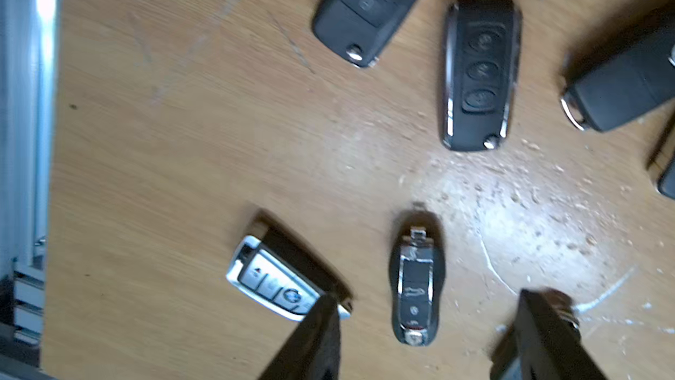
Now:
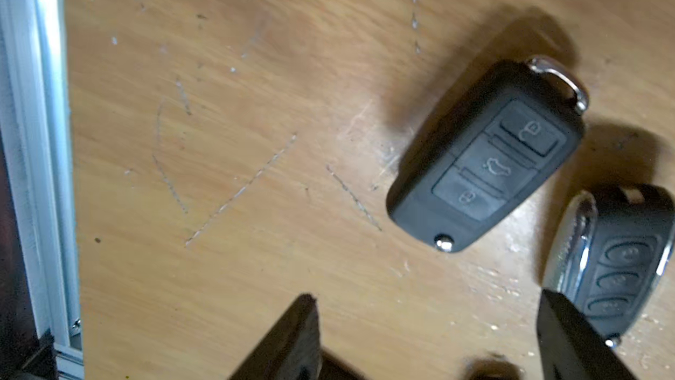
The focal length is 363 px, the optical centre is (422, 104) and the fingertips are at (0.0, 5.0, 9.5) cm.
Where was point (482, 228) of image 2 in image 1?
[382, 36]
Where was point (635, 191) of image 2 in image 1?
out of view
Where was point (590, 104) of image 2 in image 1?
out of view
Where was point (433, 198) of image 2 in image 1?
[343, 6]
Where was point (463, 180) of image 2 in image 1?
out of view
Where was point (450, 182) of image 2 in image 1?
out of view
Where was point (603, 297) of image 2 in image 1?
[474, 89]
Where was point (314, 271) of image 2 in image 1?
[260, 123]
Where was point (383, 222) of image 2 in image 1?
[313, 62]
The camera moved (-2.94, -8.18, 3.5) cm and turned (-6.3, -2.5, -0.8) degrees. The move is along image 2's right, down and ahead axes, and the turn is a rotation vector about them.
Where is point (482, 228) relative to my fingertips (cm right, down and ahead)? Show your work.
Match in image 1: (382, 36)
Lens distortion: small
With the camera's turn undone = (382, 36) rotated by (6.3, 2.5, 0.8) degrees = (398, -6)
Shift in y = -6 - 228 = -234 px
Pixels from centre = -6 - 104 = -110 px
Depth = (focal length * move down - pixels from centre * move ahead) / shift = (363 * (-8.18) - (-110) * 3.5) / (-234) = (-2969.34 - (-385)) / (-234) = -2584.34 / (-234) = 11.0 cm
Right of the camera ≈ 1.8 cm
Down from the camera ≈ 3.5 cm
From the fingertips = (right, down, depth) - fingertips = (1.8, 3.5, 11.0) - (0.0, 5.0, 9.5) = (1.8, -1.5, 1.5) cm
Between the fingers? no
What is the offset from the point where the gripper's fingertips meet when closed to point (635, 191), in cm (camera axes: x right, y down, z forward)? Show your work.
Match in image 1: out of view, so can't triangulate
Depth ≈ 10.9 cm
Right of the camera ≈ 6.4 cm
Down from the camera ≈ 2.4 cm
From the fingertips = (right, down, depth) - fingertips = (6.4, 2.4, 10.9) - (0.0, 5.0, 9.5) = (6.4, -2.6, 1.4) cm
Between the fingers? no
